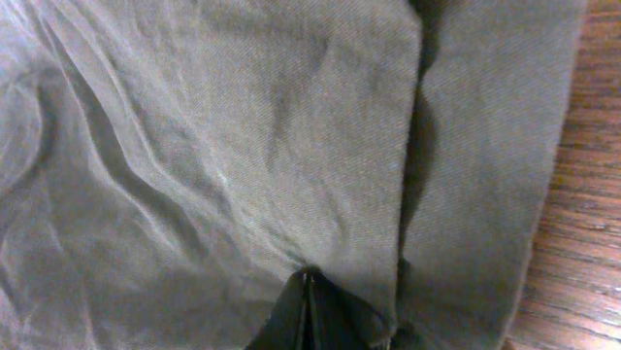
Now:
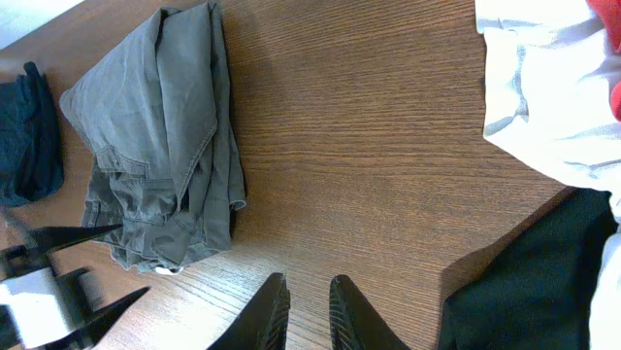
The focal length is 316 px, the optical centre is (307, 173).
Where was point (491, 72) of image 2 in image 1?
out of view
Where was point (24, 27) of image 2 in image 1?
out of view
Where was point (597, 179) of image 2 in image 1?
out of view
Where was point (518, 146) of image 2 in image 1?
out of view
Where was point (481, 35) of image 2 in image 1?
out of view
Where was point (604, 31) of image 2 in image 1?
out of view
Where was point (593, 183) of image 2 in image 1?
out of view
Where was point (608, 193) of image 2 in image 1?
out of view
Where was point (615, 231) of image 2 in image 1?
out of view
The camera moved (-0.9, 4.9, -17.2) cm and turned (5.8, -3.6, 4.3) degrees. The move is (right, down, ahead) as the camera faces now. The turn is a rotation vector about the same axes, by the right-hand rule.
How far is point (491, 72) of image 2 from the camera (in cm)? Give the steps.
Match in image 1: out of view, so can't triangulate
Depth by eye ≈ 19.6 cm
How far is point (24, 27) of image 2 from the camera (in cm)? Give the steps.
Match in image 1: out of view, so can't triangulate
Depth by eye ≈ 60.5 cm
